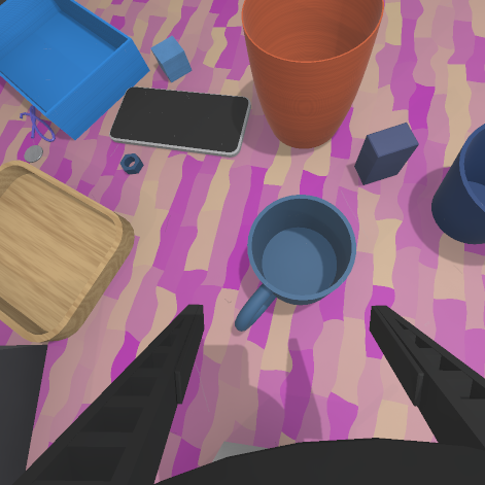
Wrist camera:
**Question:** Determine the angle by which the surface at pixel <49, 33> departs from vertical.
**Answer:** 90°

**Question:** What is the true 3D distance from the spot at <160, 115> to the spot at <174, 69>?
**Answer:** 60 millimetres

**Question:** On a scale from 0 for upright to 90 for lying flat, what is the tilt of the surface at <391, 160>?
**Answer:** 0°

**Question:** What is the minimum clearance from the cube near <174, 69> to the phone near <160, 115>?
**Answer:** 15 millimetres

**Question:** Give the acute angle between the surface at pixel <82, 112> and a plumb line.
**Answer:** 0°

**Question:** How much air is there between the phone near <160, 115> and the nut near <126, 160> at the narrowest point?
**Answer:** 14 millimetres

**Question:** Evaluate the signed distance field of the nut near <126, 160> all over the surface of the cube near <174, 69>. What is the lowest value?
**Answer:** 102 millimetres

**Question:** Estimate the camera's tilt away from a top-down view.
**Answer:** 16°

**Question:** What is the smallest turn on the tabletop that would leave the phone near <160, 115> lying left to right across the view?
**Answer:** 13°

